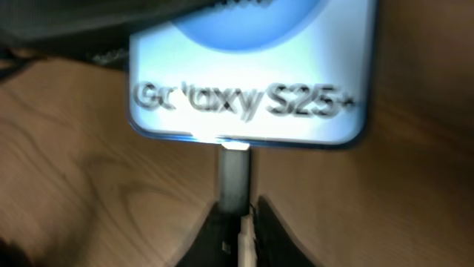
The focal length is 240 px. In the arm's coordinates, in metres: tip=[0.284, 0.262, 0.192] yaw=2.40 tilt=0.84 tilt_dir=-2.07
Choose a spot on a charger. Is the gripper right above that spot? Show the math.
Charger: at (235, 174)
Where the gripper would land: (279, 225)
Offset right in the picture ≈ 0.006 m, after correcting for the viewing angle (in raw pixels, the point is left of the landing spot)
Offset up in the picture ≈ 0.015 m
Picture right, in the arm's axes = (cos(yaw), sin(yaw)) = (cos(2.40), sin(2.40)) = (-0.737, 0.675)
Picture up, in the arm's axes = (-sin(yaw), cos(yaw)) = (-0.675, -0.737)
Move = offset right · picture right + offset up · picture up = 0.006 · (-0.737, 0.675) + 0.015 · (-0.675, -0.737) = (-0.015, -0.007) m
Target = tip + move = (0.284, 0.262) + (-0.015, -0.007) = (0.269, 0.255) m
Distance to move = √((-0.015)² + (-0.007)²) = 0.017 m
Lined up (within 0.02 m)? 0.017 < 0.02, so yes
